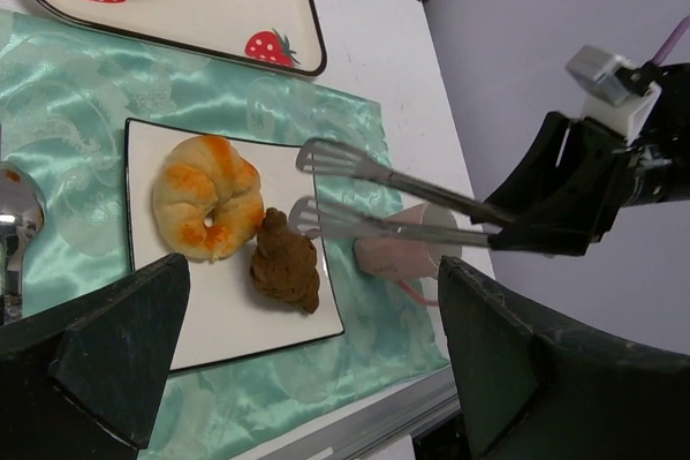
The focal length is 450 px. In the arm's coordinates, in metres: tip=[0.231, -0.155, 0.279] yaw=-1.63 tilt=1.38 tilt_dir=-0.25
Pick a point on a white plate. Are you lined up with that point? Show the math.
White plate: at (206, 9)
Spot straight below the gripper: (65, 344)
Gap right in the picture ~ 0.060 m
Gap up in the picture ~ 0.364 m
Picture right, in the arm's axes = (cos(yaw), sin(yaw)) = (cos(-1.63), sin(-1.63)) = (-0.059, -0.998)
Picture up, in the arm's axes = (-sin(yaw), cos(yaw)) = (0.998, -0.059)
Move = gap right * picture right + gap up * picture up = 0.060 * (-0.059, -0.998) + 0.364 * (0.998, -0.059) = (0.360, -0.081) m
Target = tip + move = (0.231, -0.155) + (0.360, -0.081) = (0.591, -0.236) m
Distance to move = sqrt(0.360**2 + (-0.081)**2) = 0.369 m
Lined up (within 0.02 m)? 0.369 >= 0.02, so no
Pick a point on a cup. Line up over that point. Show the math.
Cup: at (399, 262)
Spot straight below the gripper: (65, 344)
Gap right in the picture ~ 0.304 m
Gap up in the picture ~ 0.115 m
Picture right, in the arm's axes = (cos(yaw), sin(yaw)) = (cos(-1.63), sin(-1.63)) = (-0.059, -0.998)
Picture up, in the arm's axes = (-sin(yaw), cos(yaw)) = (0.998, -0.059)
Move = gap right * picture right + gap up * picture up = 0.304 * (-0.059, -0.998) + 0.115 * (0.998, -0.059) = (0.097, -0.310) m
Target = tip + move = (0.231, -0.155) + (0.097, -0.310) = (0.328, -0.465) m
Distance to move = sqrt(0.097**2 + (-0.310)**2) = 0.325 m
Lined up before the move (within 0.02 m)? 0.325 >= 0.02, so no
